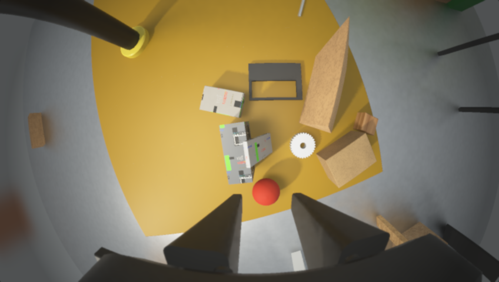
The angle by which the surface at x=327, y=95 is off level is 90 deg.
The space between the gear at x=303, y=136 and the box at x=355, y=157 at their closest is 1.2 centimetres.
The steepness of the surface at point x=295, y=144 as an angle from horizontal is 0 deg.
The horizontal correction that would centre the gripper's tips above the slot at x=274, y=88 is 11.6 centimetres.
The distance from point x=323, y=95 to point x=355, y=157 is 14.7 centimetres.
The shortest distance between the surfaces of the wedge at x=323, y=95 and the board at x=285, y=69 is 0.7 centimetres.
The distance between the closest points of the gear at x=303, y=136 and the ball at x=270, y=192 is 6.5 centimetres.
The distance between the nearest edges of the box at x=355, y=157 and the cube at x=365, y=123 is 0.6 centimetres.
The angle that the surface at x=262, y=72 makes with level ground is 0 deg.
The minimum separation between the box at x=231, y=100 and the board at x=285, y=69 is 0.7 centimetres.
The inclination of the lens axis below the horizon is 82 deg.
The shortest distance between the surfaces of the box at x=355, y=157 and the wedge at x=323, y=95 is 2.0 centimetres.
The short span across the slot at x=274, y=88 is 3.5 centimetres.
